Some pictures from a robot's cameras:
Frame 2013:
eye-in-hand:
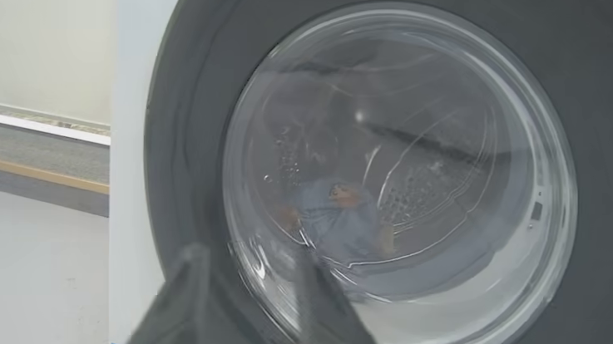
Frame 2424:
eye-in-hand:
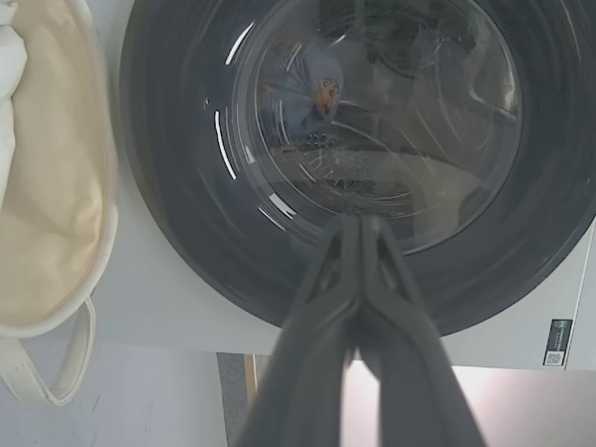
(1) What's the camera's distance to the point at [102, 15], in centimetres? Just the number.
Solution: 48.6
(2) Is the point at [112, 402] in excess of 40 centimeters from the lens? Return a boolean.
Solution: True
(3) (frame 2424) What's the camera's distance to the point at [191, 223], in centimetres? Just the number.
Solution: 52.7
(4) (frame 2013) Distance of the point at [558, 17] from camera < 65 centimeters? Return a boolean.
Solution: True
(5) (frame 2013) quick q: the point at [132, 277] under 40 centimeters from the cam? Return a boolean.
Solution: False
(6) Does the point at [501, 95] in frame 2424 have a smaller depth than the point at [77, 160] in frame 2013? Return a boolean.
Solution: True
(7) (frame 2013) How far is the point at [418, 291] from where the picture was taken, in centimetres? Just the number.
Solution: 48.0
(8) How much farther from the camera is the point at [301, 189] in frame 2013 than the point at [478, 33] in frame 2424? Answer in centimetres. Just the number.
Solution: 8.4
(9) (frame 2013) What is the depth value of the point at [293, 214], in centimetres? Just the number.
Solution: 53.0
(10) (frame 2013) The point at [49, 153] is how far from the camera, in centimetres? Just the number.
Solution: 129.0
